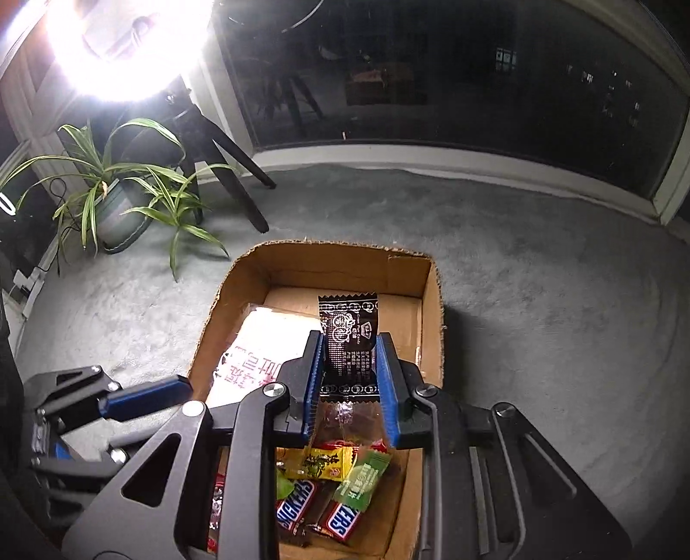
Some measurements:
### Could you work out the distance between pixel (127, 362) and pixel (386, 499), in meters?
0.327

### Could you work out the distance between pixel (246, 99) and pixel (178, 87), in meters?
0.168

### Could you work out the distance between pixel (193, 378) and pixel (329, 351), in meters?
0.125

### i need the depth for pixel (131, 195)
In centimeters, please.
34.2

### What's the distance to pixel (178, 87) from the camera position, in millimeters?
184

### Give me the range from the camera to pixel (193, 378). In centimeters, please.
16.4

